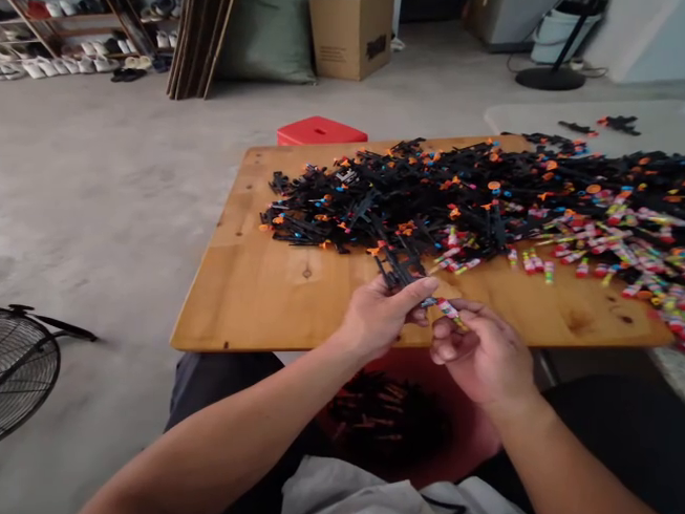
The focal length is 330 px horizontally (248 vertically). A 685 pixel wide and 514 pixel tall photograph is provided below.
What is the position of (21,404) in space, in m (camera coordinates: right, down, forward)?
(-0.881, 0.536, 0.886)

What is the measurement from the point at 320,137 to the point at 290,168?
539mm

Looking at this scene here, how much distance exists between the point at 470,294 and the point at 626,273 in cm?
23.0

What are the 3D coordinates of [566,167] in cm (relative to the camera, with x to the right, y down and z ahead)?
(39.6, -21.0, 59.9)

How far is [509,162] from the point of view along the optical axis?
1.969 ft

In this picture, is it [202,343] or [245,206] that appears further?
[245,206]

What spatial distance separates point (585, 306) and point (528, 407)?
26.3 cm

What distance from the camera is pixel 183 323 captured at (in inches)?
19.57

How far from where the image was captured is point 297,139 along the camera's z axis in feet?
3.932

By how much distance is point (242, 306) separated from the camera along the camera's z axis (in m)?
0.507

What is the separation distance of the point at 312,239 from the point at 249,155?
422mm

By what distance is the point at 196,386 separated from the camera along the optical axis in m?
0.444

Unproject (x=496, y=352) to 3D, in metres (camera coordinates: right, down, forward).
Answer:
(0.149, 0.124, 0.320)

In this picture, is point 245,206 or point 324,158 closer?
point 245,206

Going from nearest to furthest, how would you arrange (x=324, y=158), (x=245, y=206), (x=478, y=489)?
1. (x=478, y=489)
2. (x=245, y=206)
3. (x=324, y=158)

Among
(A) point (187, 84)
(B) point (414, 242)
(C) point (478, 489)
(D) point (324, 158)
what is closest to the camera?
(C) point (478, 489)

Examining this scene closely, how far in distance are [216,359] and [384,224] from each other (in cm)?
37.7

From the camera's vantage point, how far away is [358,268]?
552mm

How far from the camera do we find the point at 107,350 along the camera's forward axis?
1020mm

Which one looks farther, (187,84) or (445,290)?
(187,84)

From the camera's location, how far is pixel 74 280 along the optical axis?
4.098 ft

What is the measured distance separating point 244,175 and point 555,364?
938 millimetres

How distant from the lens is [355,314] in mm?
350
